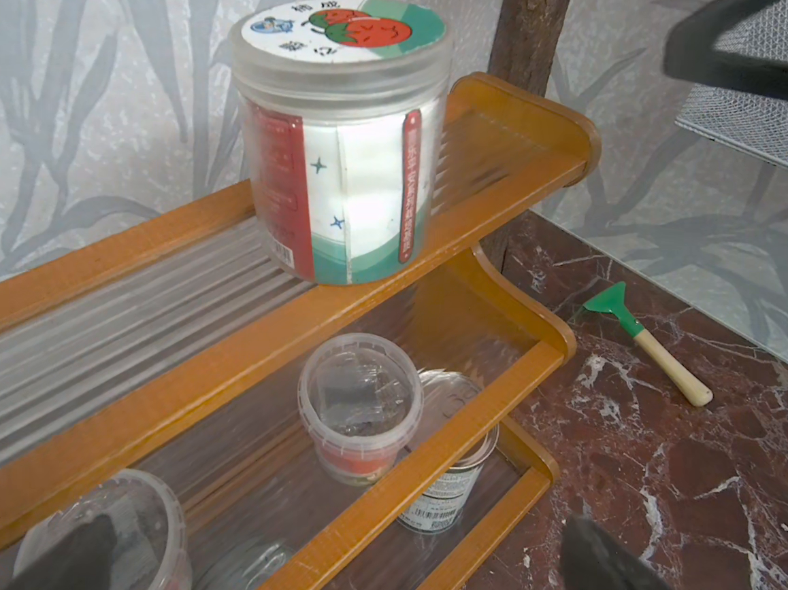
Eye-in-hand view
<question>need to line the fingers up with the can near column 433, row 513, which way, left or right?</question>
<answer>right</answer>
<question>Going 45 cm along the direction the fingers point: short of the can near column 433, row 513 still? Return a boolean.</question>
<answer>false</answer>
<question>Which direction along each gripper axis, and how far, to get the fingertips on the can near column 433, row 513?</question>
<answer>right 7.9 cm; down 22.5 cm; forward 18.4 cm</answer>
